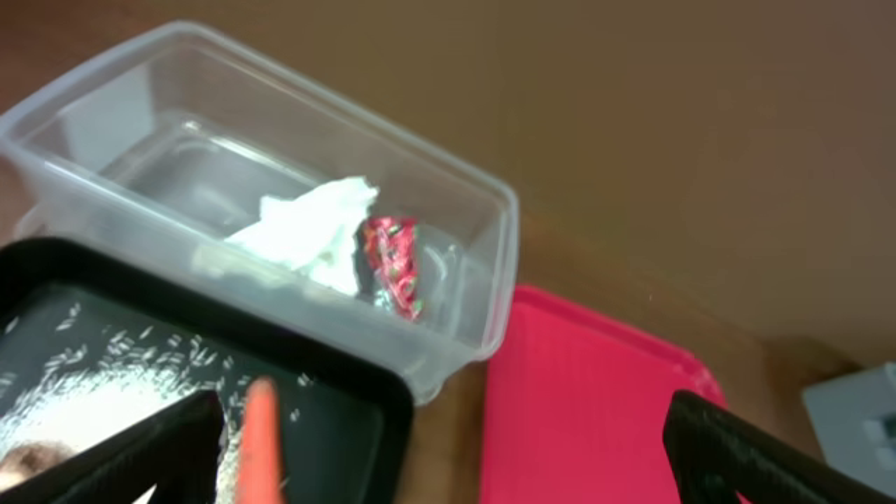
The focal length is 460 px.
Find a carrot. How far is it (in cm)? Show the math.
Position in the image: (259, 475)
Endpoints: (241, 441), (279, 441)
Size in pixels = 279 - 241 = 38 px
Physical size ≈ 2.2 cm
Depth = focal length × physical size / size in pixels = 460 × 2.2 / 38 = 26.6 cm
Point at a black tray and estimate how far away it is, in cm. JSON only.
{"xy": [81, 303], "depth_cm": 29.7}
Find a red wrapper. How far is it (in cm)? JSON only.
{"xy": [389, 231], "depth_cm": 42.9}
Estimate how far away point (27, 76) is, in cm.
38.2
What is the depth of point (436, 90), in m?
0.492
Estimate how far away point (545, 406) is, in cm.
41.3
